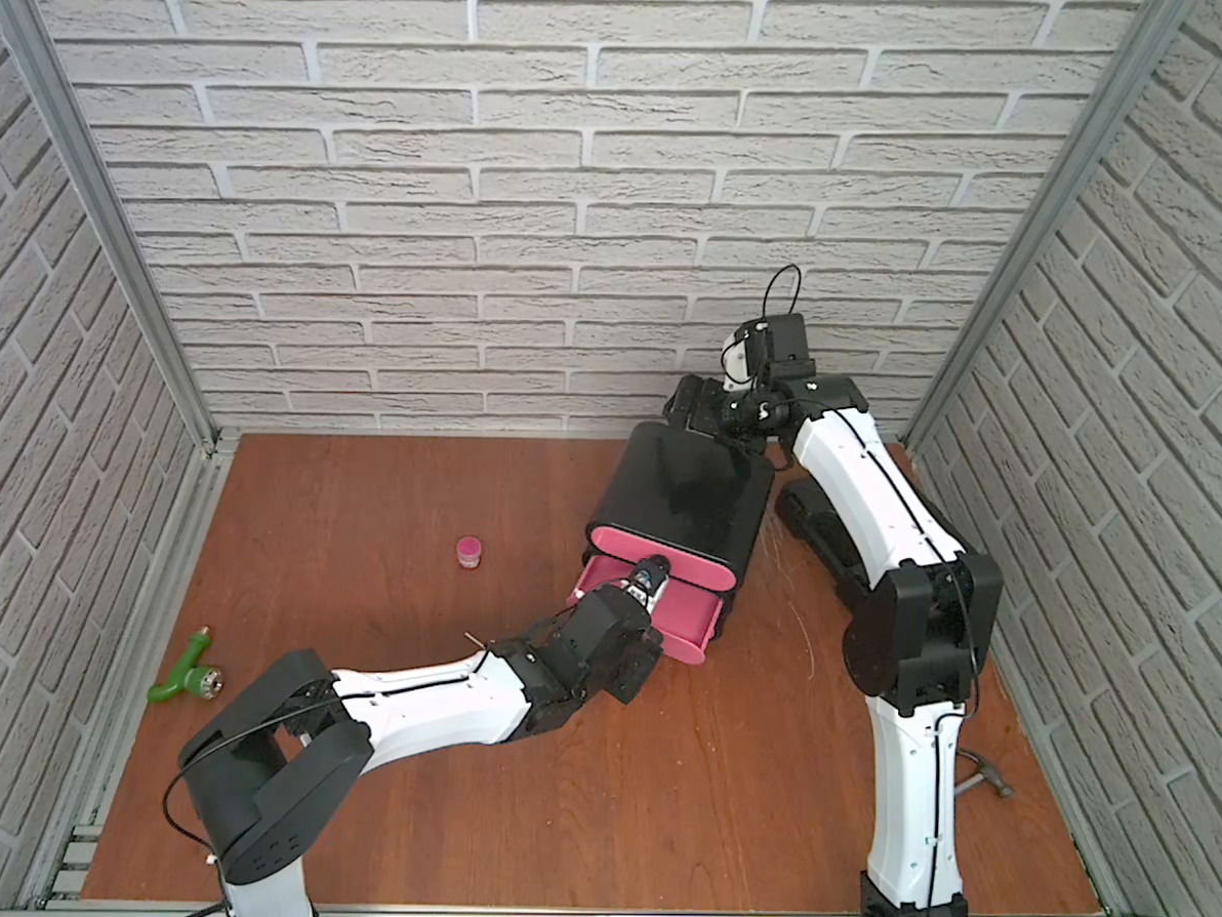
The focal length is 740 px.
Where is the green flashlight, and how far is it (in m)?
(188, 672), 0.930 m
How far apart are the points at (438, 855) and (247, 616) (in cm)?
41.8
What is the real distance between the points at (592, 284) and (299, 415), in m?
0.540
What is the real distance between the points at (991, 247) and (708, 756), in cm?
77.6
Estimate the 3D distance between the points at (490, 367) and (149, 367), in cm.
50.5
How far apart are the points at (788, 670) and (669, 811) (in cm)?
25.3
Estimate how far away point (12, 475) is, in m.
0.792
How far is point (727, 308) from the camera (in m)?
1.086
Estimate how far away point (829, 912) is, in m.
0.793
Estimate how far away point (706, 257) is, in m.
1.024
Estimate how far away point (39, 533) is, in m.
0.843
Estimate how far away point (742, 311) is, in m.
1.089
